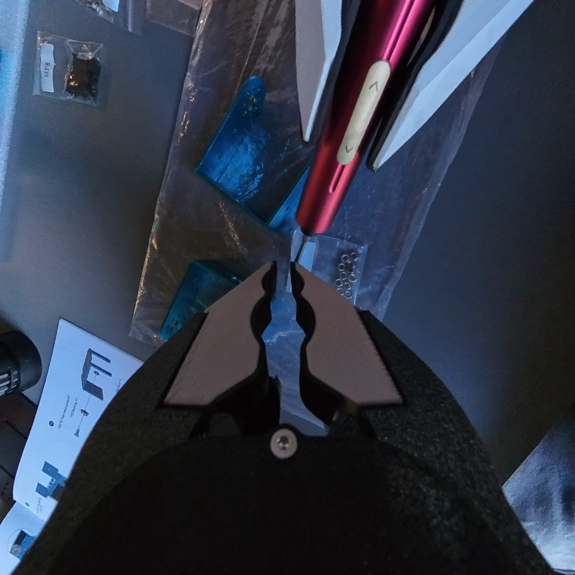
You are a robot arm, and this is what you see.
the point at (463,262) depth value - 14.2 cm.
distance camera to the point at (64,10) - 17.0 cm.
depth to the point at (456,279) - 14.5 cm.
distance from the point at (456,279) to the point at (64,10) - 32.2 cm.
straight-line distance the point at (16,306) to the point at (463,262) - 35.7 cm.
